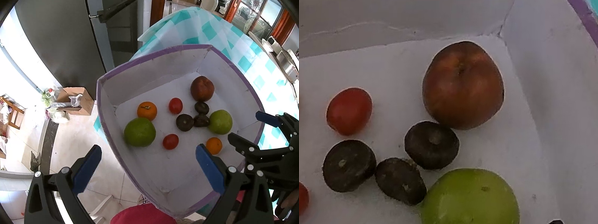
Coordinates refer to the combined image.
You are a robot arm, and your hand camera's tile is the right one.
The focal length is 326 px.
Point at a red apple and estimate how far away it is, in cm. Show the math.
Pixel: (462, 92)
Endpoints: (435, 55), (488, 120)
Span in the image = √((488 − 435)² + (120 − 55)²) = 84 px
True span ≈ 6.3 cm
Distance = focal length × true span / span in the image = 326 × 6.3 / 84 = 24.4 cm
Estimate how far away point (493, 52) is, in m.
0.301
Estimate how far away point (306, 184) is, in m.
0.246
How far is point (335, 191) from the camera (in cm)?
22.9
